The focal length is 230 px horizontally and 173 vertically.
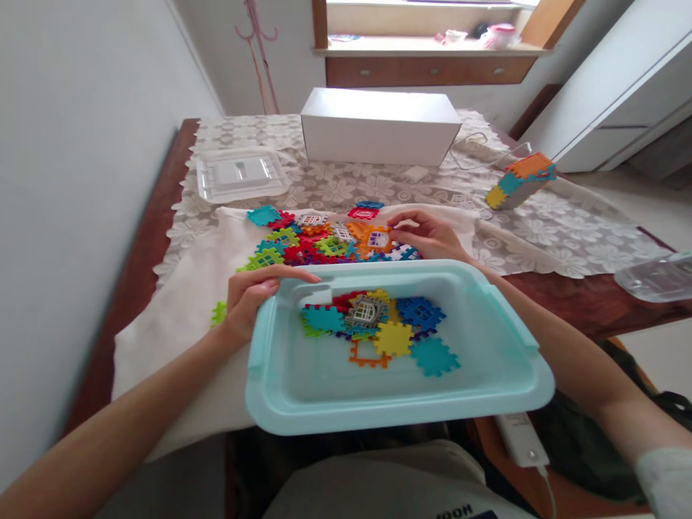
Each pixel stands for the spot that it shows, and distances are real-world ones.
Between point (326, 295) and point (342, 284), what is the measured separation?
0.042 meters

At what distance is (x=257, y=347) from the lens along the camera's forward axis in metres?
0.197

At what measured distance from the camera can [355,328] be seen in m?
0.301

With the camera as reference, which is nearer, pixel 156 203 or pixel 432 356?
pixel 432 356

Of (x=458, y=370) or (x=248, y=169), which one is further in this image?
(x=248, y=169)

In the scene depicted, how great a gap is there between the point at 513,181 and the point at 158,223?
694mm

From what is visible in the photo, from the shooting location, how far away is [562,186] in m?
0.529

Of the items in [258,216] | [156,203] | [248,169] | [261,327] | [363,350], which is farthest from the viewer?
[248,169]

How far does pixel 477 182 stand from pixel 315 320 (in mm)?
569

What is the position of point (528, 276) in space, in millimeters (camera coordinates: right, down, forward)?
(324, 40, 401)

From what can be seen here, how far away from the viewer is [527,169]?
0.401m

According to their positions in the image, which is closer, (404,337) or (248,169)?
(404,337)

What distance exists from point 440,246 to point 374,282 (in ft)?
0.350

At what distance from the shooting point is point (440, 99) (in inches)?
21.42

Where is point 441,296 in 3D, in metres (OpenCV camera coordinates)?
(0.134, 0.069, 0.319)

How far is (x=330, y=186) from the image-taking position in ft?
1.712

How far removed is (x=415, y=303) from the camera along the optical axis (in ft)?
1.087

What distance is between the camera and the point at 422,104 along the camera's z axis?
52.1 cm

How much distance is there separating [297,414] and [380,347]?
146 mm

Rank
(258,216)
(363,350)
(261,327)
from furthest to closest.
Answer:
(258,216), (363,350), (261,327)

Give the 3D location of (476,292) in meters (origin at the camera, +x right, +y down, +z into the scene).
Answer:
(0.145, 0.049, 0.253)

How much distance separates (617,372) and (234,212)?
2.004 ft

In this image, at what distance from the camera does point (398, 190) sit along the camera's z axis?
0.514 metres
